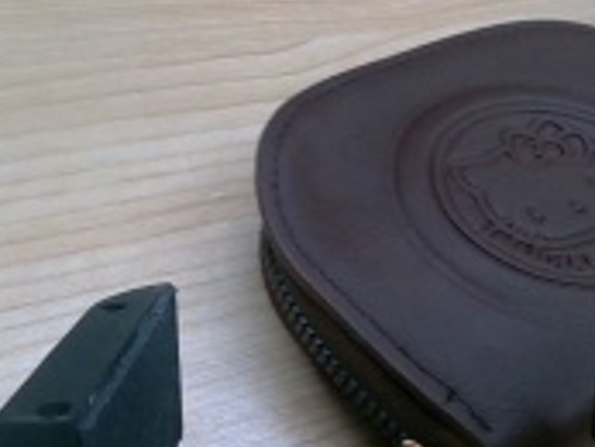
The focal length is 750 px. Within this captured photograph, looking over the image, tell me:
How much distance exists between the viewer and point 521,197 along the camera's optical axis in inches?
5.43

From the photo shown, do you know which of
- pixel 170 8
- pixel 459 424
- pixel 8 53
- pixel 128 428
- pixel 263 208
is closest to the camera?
pixel 128 428

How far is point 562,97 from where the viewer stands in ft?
0.519

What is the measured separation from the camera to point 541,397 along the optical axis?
11.2 cm

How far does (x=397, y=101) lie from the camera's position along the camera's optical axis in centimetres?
15.1

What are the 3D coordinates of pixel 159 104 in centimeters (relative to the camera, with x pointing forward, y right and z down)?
(18.4, -3.3, -2.8)

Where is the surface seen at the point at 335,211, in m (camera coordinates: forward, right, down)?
(0.132, 0.007, -0.002)

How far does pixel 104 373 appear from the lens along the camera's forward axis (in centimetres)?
7.6

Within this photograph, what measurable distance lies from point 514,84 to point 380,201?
0.047 m

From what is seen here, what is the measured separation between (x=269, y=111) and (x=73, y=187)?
2.05 inches

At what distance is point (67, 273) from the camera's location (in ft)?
0.485

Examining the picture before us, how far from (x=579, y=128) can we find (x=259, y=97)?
0.078 meters

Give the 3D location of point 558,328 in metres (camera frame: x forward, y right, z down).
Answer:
(0.120, 0.043, 0.017)

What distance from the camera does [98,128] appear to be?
0.176m

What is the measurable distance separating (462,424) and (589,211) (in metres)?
0.053

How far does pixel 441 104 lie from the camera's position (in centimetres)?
15.2

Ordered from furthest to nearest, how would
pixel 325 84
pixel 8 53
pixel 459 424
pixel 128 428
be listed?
pixel 8 53 > pixel 325 84 > pixel 459 424 > pixel 128 428

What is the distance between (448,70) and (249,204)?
51 millimetres

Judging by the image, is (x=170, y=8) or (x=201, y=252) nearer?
(x=201, y=252)

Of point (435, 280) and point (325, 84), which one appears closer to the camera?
point (435, 280)

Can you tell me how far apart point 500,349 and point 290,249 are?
0.038 meters

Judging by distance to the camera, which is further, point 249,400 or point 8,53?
point 8,53

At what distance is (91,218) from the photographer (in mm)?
158
